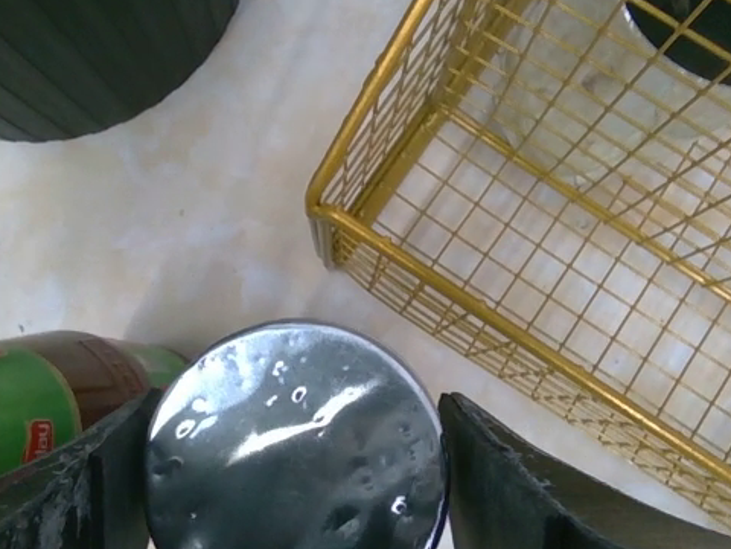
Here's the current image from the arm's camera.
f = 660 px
For the round silvery cap near (297, 465), the stationary target, which direction must the black ribbed bin near (29, 38) be moved horizontally in the image? Answer: right
Which way, closer to the camera or farther from it, must the black ribbed bin near (29, 38) be carried to arrive at the round silvery cap near (297, 465)? Answer: closer
The black ribbed bin near (29, 38) doesn't move. Which direction in the frame, up or down, does the round silvery cap near (297, 465) have to travel to reach it? Answer: up
